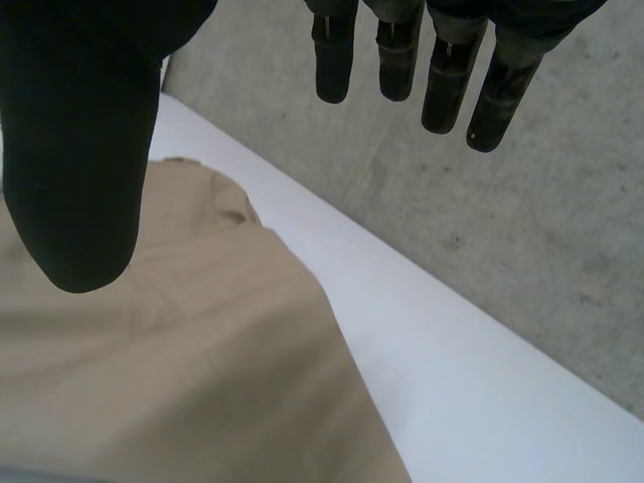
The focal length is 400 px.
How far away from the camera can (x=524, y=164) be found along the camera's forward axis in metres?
0.60

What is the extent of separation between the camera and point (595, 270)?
0.57 metres

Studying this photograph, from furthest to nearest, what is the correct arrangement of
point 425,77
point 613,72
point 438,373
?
point 425,77 > point 613,72 > point 438,373

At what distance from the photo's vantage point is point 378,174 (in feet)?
2.37

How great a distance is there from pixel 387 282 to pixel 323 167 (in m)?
0.29

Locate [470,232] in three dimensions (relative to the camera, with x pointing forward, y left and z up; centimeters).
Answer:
(65.3, -25.1, 0.9)

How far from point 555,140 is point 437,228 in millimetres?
219

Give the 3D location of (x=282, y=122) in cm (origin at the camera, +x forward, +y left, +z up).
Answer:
(81.5, 7.4, 23.8)

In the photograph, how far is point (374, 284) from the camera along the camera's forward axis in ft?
1.87

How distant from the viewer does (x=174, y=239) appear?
13.82 inches

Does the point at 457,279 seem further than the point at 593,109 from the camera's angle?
Yes

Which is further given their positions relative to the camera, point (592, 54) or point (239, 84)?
point (239, 84)

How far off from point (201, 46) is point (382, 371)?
831mm

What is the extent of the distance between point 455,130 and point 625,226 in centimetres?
27.7

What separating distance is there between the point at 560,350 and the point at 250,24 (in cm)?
83.5

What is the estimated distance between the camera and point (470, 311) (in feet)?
2.07

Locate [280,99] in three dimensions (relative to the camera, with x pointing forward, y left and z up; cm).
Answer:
(80.9, 7.8, 28.4)

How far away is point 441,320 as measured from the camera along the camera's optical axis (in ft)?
1.82

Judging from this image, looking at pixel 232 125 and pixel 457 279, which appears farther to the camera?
pixel 232 125

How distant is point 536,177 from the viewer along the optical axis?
1.940 ft

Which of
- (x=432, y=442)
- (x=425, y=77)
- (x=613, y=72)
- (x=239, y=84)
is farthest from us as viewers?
(x=239, y=84)

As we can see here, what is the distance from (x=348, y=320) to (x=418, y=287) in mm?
207

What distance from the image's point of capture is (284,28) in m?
0.78
